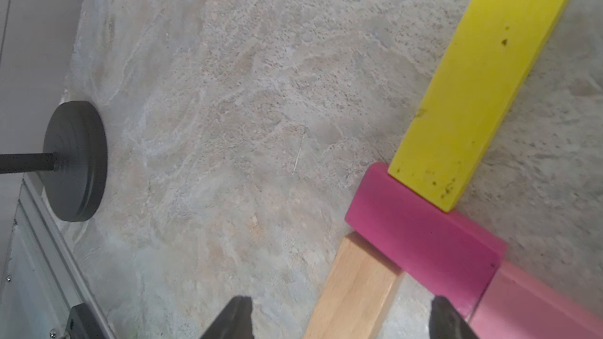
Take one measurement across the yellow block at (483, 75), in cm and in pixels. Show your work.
Actual span ≈ 3.0 cm
Edges: (443, 55), (517, 93)
Span in the image = sqrt((517 - 443)^2 + (93 - 55)^2) = 83 px
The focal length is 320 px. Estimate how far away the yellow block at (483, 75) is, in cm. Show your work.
Depth = focal length * actual span / span in the image = 320 * 3.0 / 83 = 11.6 cm
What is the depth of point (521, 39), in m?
0.115
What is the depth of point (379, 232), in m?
0.143
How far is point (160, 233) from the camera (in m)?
0.262
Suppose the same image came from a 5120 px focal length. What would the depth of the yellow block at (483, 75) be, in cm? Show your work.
Depth = focal length * actual span / span in the image = 5120 * 3.0 / 83 = 185.1 cm
